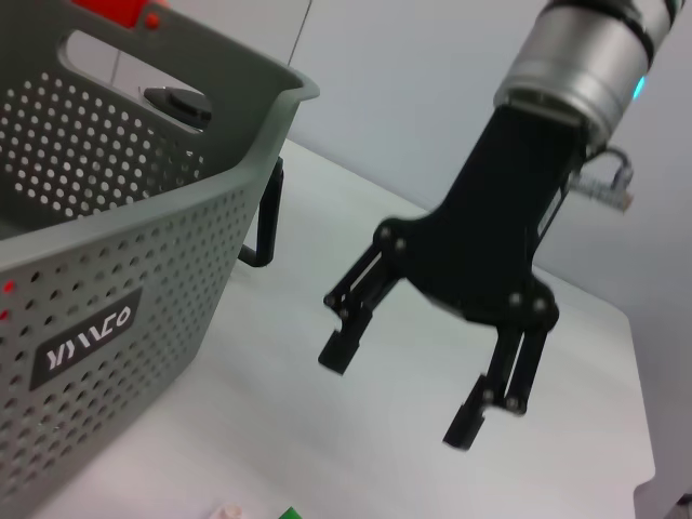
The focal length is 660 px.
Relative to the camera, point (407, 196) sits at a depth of 962 millimeters.
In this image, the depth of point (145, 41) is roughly 408 millimeters.
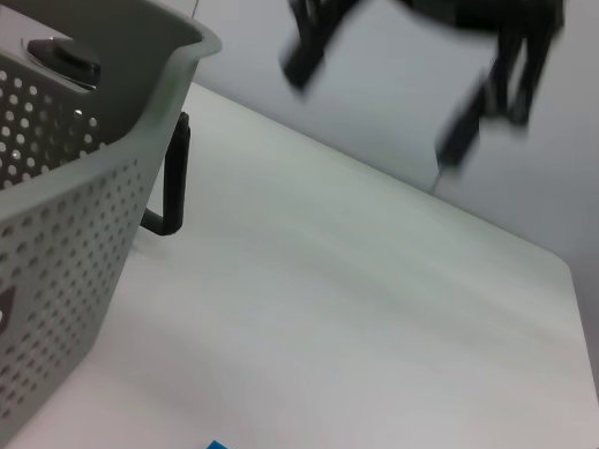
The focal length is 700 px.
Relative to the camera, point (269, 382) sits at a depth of 445 millimeters.
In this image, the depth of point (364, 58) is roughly 900 millimeters.
